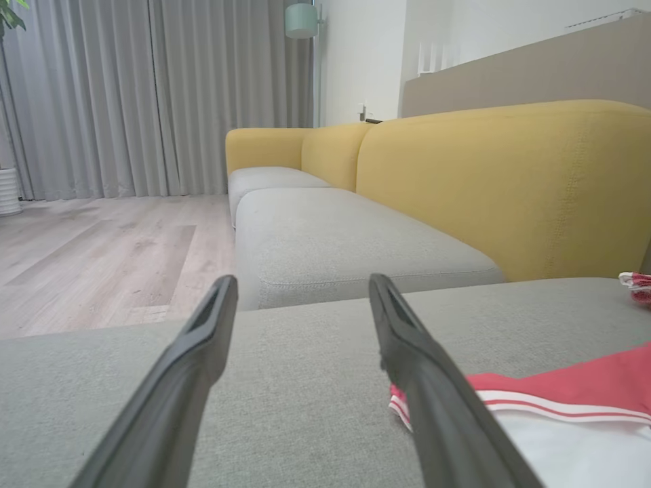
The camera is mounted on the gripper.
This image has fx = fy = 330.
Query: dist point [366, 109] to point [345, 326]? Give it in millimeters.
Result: 2147 mm
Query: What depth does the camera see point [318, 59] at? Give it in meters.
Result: 3.264 m
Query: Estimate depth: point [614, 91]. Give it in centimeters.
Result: 85.0 cm
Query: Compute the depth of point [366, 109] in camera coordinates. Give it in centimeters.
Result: 226.2 cm
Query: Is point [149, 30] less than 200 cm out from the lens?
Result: Nope
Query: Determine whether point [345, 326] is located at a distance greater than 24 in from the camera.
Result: Nope
